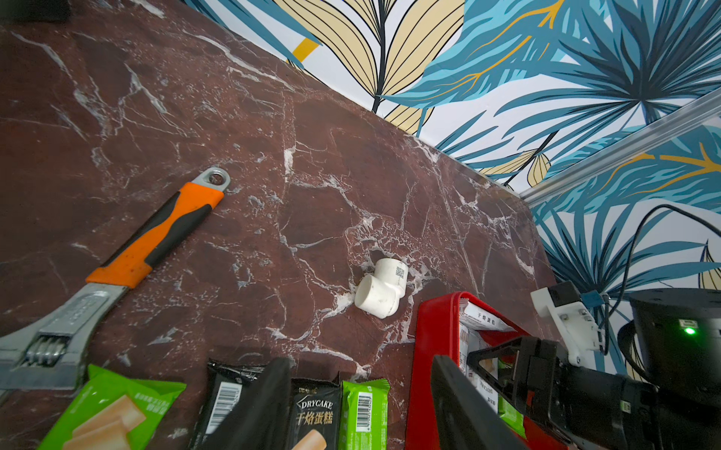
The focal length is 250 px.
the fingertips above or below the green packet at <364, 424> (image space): Above
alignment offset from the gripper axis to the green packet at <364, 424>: Right by 4 mm, then down by 151 mm
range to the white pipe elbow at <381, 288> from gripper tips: 162 mm
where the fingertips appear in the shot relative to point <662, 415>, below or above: Above
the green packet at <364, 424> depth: 214 mm
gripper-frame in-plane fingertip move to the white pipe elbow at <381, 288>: Right by 22 mm, then down by 82 mm
